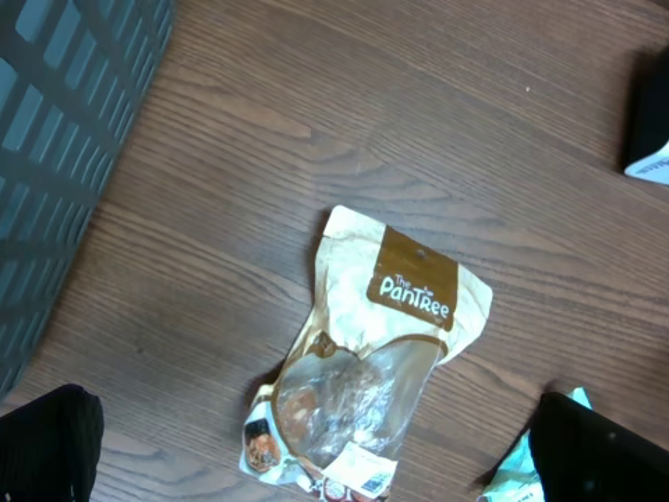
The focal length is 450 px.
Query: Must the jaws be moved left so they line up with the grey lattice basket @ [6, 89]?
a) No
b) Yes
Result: b
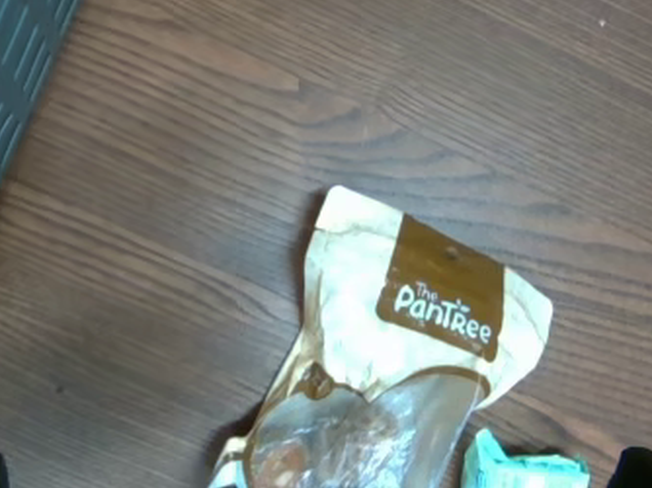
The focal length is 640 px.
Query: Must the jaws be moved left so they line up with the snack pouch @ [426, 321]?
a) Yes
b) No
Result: b
